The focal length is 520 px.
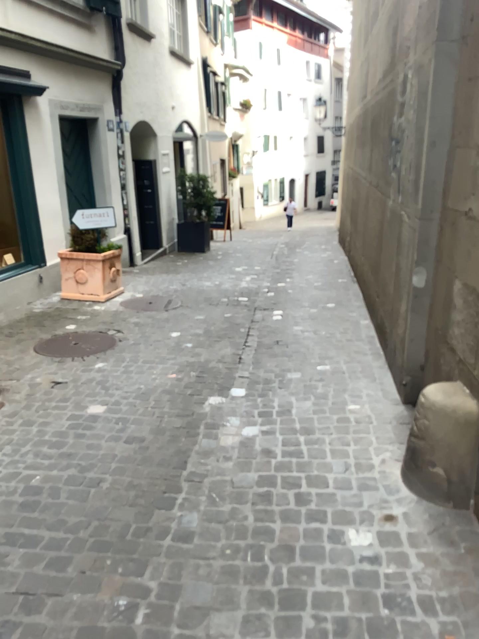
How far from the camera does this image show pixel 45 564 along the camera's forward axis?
1.98m

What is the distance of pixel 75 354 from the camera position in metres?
4.23

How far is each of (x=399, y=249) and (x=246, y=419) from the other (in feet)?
5.01

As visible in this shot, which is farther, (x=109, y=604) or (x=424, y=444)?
(x=424, y=444)

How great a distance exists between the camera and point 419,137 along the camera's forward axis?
317 centimetres

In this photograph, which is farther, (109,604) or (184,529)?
(184,529)

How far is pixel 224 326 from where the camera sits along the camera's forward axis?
4.91 m

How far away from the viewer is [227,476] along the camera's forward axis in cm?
256

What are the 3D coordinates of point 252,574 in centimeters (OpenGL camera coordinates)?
(5, -97, -194)

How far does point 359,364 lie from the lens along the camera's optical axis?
390cm

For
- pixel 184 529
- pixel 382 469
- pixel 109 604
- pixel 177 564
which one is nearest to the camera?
pixel 109 604

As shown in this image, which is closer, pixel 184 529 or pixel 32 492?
pixel 184 529

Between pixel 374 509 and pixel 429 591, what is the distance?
0.48 meters

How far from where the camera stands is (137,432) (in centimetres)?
299

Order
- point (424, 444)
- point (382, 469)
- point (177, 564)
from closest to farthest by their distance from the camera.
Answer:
1. point (177, 564)
2. point (424, 444)
3. point (382, 469)

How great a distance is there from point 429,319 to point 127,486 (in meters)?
1.88

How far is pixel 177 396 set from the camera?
11.4 feet

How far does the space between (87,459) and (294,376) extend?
63.1 inches

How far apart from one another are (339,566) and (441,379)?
1.28 m

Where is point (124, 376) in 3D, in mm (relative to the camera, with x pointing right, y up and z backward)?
(-825, -467, -3785)

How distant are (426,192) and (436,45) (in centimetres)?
79

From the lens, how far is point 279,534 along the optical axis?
214 centimetres

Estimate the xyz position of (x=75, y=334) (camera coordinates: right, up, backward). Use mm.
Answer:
(-1482, -199, -4727)
